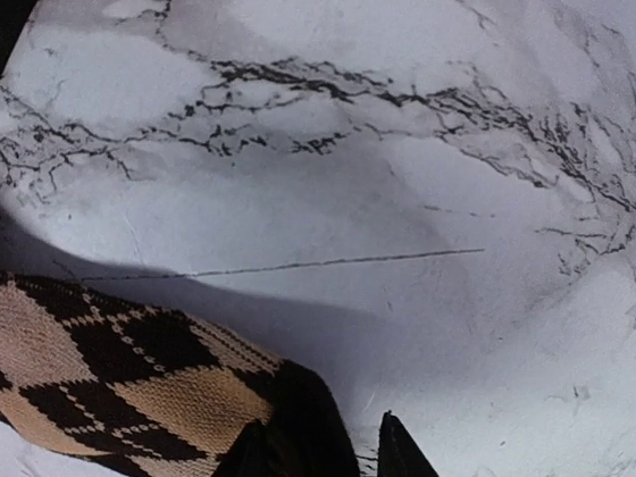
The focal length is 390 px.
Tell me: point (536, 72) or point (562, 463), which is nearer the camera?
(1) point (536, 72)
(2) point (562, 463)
1
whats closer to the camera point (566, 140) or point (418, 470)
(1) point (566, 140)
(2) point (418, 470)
2
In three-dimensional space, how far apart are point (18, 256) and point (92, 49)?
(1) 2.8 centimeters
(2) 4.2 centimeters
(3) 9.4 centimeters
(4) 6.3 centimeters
4
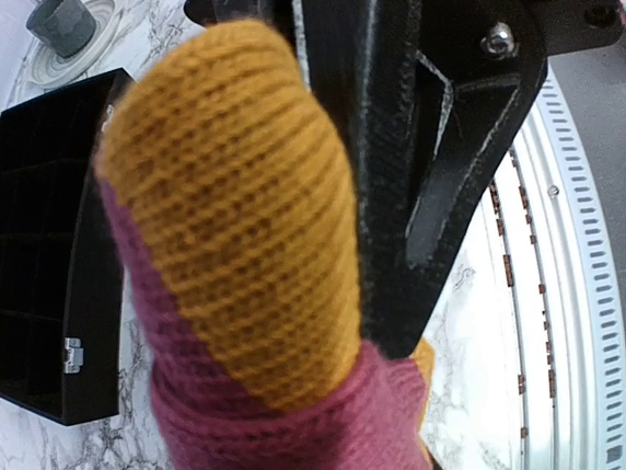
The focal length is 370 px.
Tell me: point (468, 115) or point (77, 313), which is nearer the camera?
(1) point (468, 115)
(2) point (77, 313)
1
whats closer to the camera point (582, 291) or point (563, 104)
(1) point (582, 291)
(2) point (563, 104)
1
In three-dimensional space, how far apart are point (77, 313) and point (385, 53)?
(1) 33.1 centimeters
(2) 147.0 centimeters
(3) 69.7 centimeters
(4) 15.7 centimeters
1
